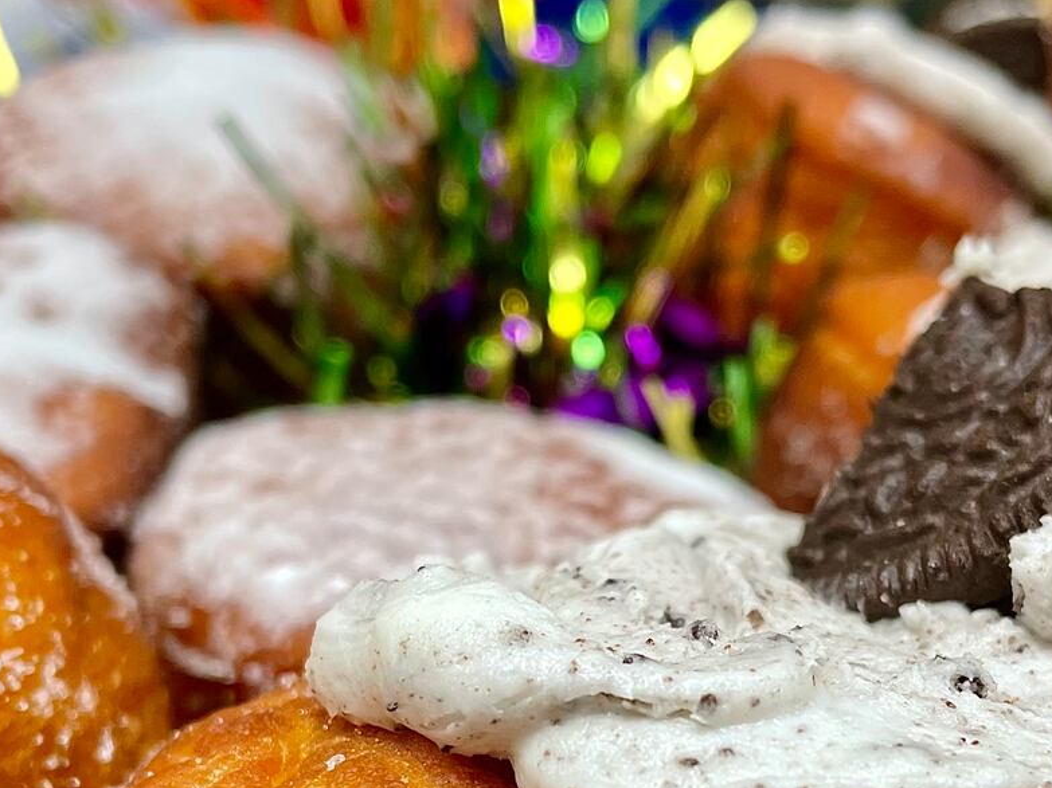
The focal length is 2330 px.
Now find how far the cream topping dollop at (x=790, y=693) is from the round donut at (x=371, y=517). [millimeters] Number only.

82

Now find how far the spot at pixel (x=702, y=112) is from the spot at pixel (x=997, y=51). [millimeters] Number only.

49

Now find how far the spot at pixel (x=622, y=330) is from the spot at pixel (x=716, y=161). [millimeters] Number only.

35

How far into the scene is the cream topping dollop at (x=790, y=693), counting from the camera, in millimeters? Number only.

186

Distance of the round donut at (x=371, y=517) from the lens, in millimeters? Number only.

255

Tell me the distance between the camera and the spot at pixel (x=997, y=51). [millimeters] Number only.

366

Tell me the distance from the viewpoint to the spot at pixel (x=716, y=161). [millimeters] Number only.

353

